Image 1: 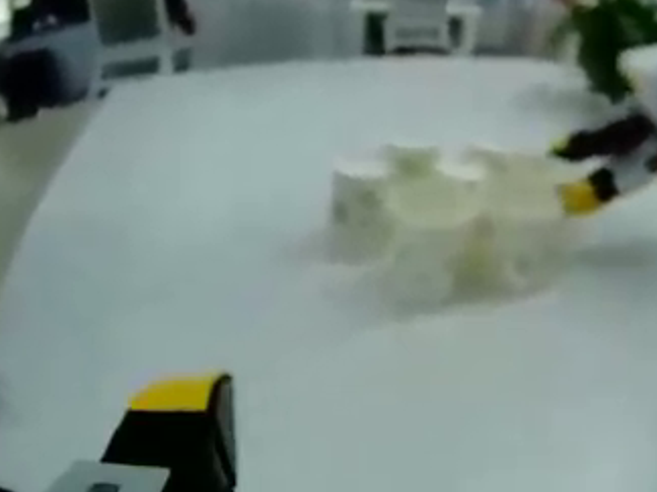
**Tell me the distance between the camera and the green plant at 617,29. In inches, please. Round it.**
23 inches

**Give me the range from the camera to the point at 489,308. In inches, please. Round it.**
13 inches

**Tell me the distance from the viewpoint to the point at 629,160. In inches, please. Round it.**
12 inches

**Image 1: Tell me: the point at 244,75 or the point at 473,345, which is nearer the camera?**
the point at 473,345

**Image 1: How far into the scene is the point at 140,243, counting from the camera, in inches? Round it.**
17 inches

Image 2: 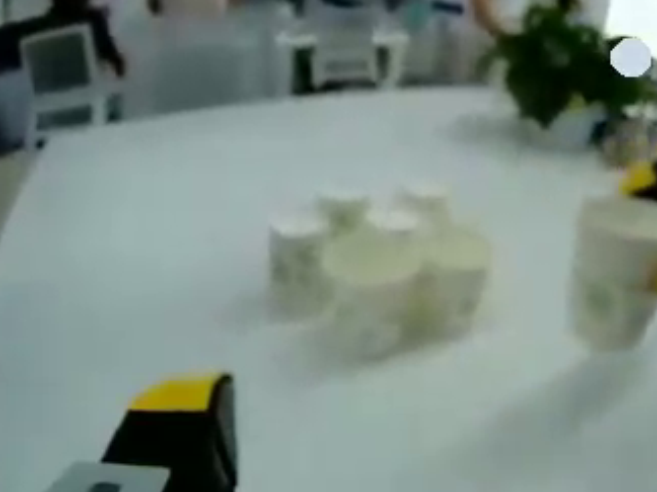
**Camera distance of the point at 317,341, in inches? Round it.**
15 inches

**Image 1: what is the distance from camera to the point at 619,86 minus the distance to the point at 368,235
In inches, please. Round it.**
11 inches

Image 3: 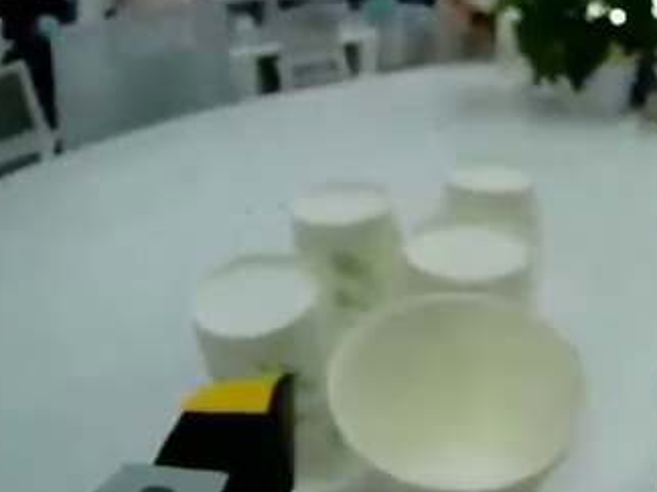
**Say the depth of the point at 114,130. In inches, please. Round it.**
33 inches

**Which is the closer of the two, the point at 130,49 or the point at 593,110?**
the point at 593,110

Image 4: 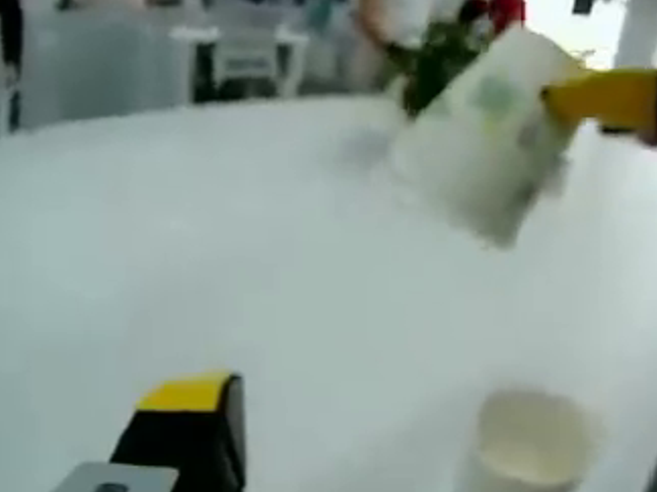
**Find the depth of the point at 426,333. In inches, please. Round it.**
17 inches

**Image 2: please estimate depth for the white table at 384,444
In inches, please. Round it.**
11 inches

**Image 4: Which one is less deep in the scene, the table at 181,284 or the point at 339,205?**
the table at 181,284

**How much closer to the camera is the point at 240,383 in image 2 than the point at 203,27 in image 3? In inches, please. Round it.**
21 inches

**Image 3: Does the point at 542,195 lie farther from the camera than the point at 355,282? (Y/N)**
Y

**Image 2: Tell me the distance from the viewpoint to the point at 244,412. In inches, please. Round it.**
12 inches

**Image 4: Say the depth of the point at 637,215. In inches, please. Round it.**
30 inches

